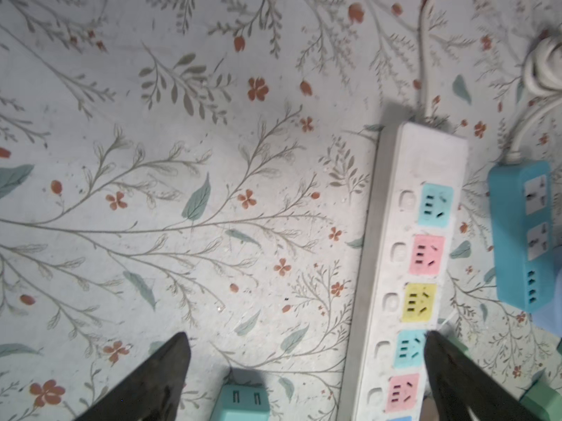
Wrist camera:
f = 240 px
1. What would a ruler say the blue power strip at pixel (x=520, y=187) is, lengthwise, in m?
approximately 0.159m
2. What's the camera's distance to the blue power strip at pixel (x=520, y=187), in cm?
approximately 24.1cm
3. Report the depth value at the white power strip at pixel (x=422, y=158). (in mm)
approximately 200mm
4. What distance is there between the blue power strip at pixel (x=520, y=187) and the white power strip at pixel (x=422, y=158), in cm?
approximately 13.0cm
